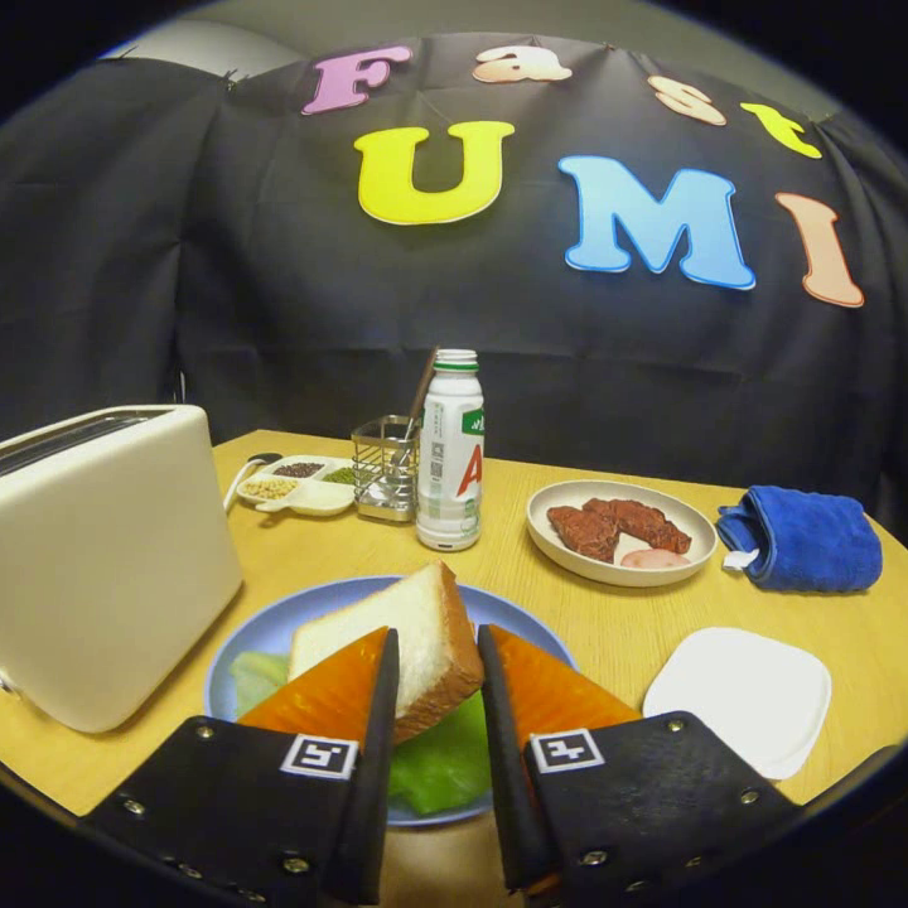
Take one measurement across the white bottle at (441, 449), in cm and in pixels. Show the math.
True size ≈ 5.9 cm
Edge pixels: (419, 448), (483, 451)
Size in pixels = √((483 - 419)² + (451 - 448)²) = 64 px
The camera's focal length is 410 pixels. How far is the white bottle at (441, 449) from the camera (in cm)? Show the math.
Depth = focal length × true size / size in pixels = 410 × 5.9 / 64 = 37.8 cm
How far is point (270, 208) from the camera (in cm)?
68.6
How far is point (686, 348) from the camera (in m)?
0.60
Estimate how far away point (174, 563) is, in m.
0.22
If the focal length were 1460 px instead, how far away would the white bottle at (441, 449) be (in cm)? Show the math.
Depth = focal length × true size / size in pixels = 1460 × 5.9 / 64 = 134.6 cm
